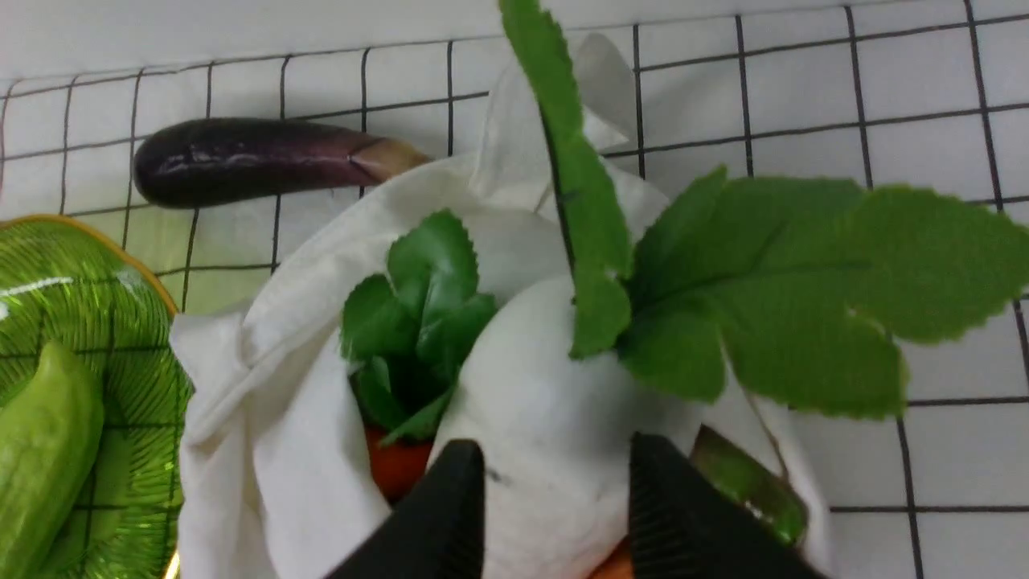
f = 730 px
**For this photo, is the dark purple eggplant @ 250,158 or the off-white cloth bag @ 265,419 closer to the camera?**
the off-white cloth bag

**Would you mind estimating how wide the dark purple eggplant @ 250,158 is (cm)?**
4 cm

**Please tell me how long the dark purple eggplant @ 250,158 is. Answer in cm.**
14 cm

**Camera-to-white radish @ 547,419 range (cm)?**
14 cm

**How distant is the dark purple eggplant @ 250,158 from the off-white cloth bag @ 265,419 (cm)?**
18 cm

